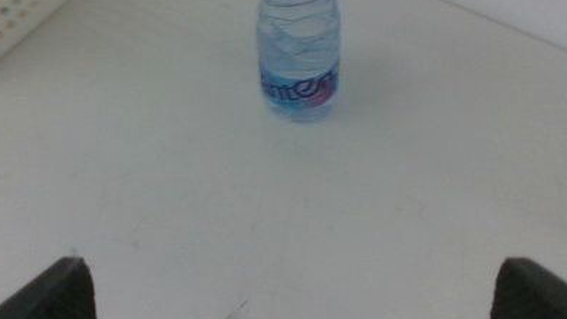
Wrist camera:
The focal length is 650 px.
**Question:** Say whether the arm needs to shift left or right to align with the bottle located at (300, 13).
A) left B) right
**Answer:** B

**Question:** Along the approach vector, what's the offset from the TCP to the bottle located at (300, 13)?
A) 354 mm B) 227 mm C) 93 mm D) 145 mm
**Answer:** A

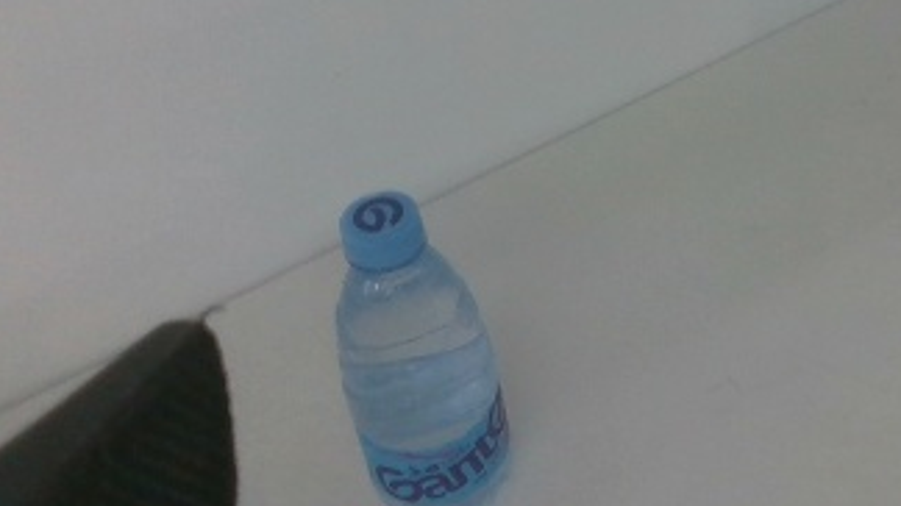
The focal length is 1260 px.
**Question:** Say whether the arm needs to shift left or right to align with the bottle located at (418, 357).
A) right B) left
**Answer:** B

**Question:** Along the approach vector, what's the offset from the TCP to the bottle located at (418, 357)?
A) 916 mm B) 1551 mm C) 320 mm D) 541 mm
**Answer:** C

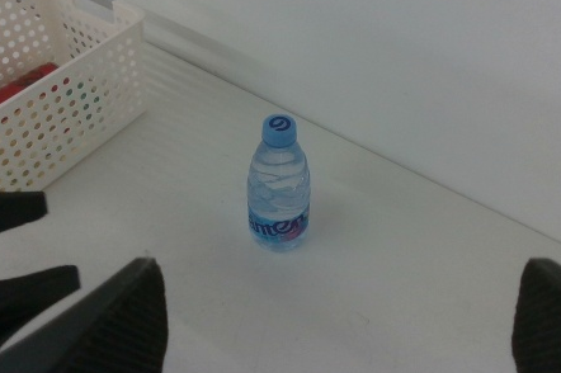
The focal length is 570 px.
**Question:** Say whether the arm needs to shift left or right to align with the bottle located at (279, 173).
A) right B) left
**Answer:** B

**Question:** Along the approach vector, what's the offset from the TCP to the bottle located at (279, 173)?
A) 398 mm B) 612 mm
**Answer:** A

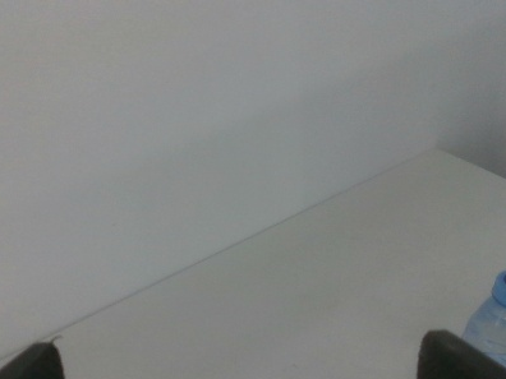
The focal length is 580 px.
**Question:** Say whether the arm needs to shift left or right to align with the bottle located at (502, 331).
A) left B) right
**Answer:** B

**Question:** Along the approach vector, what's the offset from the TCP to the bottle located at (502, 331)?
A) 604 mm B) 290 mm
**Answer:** B

